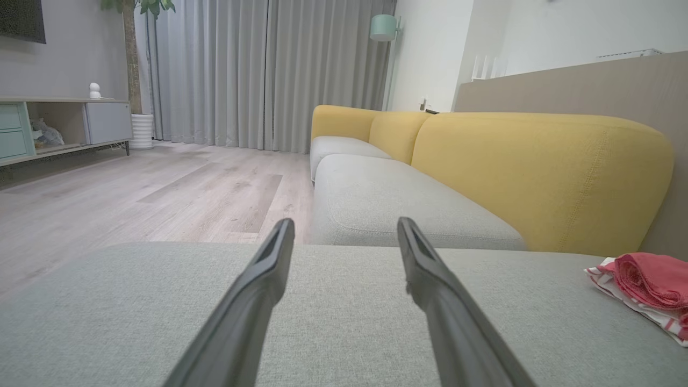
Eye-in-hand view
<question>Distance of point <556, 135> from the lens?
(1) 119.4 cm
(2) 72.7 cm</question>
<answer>(2) 72.7 cm</answer>
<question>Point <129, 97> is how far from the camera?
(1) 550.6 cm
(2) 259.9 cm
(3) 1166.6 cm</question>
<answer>(2) 259.9 cm</answer>
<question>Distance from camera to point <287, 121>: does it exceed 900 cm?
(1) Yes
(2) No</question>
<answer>(2) No</answer>
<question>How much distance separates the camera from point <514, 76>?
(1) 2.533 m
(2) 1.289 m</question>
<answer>(2) 1.289 m</answer>
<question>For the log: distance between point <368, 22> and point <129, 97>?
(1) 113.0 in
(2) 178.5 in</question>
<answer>(1) 113.0 in</answer>
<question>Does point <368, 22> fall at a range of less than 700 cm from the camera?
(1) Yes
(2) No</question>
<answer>(1) Yes</answer>
